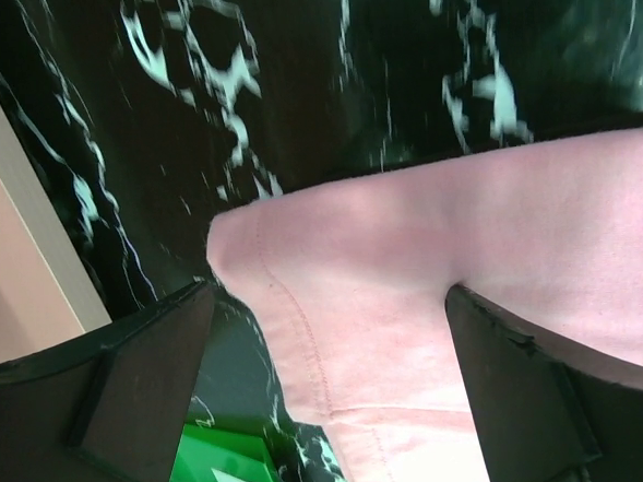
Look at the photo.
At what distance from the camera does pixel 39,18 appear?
Looking through the camera, pixel 39,18 is about 17.3 cm away.
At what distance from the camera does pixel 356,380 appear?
Looking through the camera, pixel 356,380 is about 17.8 cm away.
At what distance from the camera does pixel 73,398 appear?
Looking through the camera, pixel 73,398 is about 7.2 cm away.
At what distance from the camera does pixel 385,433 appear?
Looking through the camera, pixel 385,433 is about 18.8 cm away.
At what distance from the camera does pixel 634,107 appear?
Looking through the camera, pixel 634,107 is about 10.5 cm away.
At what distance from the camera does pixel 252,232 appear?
Looking through the camera, pixel 252,232 is about 16.3 cm away.
